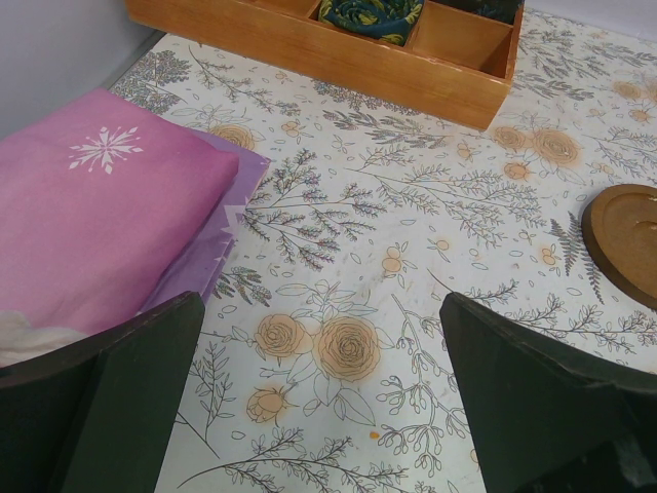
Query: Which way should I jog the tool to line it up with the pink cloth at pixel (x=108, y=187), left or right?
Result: left
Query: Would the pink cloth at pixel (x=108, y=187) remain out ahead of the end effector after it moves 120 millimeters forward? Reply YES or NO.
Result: NO
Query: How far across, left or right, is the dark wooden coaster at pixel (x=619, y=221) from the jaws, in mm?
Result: right 223
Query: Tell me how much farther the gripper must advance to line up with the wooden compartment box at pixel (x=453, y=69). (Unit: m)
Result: 0.227
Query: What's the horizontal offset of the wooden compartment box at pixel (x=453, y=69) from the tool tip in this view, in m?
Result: right 0.100
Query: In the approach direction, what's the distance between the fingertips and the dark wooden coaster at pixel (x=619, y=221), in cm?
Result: 12.7
